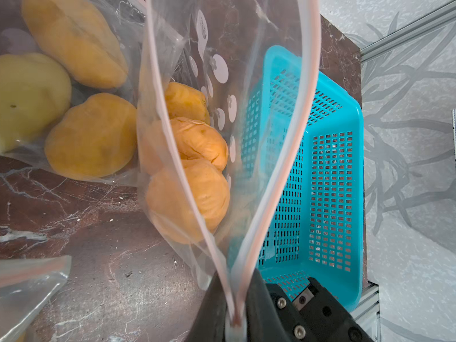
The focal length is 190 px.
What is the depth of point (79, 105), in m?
0.18
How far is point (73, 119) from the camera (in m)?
0.17
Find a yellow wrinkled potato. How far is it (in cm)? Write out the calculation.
Position in the image: (68, 26)
Edge pixels: (50, 55), (106, 21)
Size in pixels = √((106 − 50)² + (55 − 21)²) = 66 px
True size ≈ 5.8 cm
Distance = focal length × true size ÷ size in pixels = 190 × 5.8 ÷ 66 = 16.7 cm
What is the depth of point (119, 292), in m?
0.23
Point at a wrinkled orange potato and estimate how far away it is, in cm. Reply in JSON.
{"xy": [91, 143], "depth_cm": 17.2}
